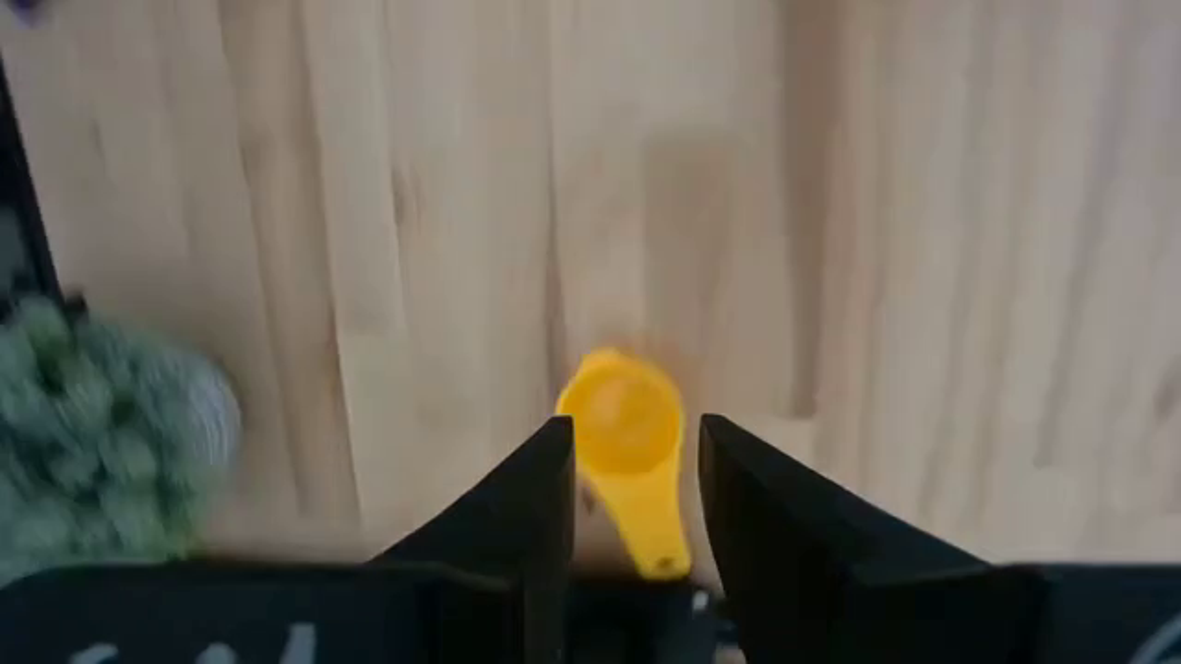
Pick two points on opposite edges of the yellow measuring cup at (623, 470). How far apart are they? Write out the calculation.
Physical size ≈ 11.3 cm
Opposite edges: (616, 350), (628, 551)
Apparent size = √((628 - 616)² + (551 - 350)²) = 201 px
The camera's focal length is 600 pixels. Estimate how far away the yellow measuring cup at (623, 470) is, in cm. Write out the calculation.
Distance from the camera = focal length · physical size / apparent size = 600 · 11.3 / 201 = 33.7 cm
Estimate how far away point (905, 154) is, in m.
0.28
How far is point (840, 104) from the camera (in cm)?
28.4
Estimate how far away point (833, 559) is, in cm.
6.1
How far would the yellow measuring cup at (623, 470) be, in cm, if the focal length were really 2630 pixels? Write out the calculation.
Distance from the camera = focal length · physical size / apparent size = 2630 · 11.3 / 201 = 147.9 cm
